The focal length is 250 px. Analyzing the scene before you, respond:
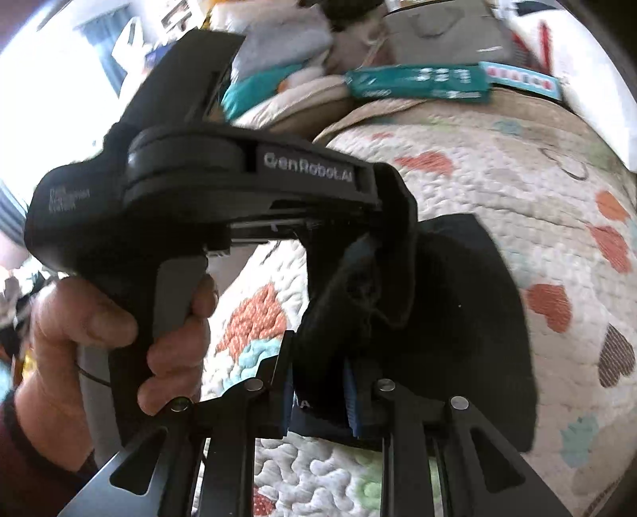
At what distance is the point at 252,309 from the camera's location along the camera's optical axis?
246 mm

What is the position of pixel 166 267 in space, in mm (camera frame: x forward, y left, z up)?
(85, 60, 3)

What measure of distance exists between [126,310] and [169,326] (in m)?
0.02

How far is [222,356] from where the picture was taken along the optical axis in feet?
0.73

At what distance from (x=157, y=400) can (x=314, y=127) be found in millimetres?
591

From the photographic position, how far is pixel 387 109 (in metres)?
0.42

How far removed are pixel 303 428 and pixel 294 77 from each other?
0.77m

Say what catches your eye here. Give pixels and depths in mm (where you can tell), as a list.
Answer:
- pants [446, 302]
- quilt [498, 190]: 238 mm

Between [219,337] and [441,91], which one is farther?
[441,91]

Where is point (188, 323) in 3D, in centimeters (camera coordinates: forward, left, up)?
(9.5, 5.5, -2.2)

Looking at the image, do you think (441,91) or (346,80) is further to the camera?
(346,80)

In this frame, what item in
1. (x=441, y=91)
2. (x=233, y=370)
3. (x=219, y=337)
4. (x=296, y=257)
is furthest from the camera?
(x=441, y=91)

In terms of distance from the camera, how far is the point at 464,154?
296mm

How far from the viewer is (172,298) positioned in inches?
3.46

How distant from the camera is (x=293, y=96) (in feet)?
1.50

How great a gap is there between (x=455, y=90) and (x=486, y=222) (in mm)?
331

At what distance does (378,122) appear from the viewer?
0.44 meters

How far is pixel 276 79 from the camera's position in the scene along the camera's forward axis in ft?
1.69
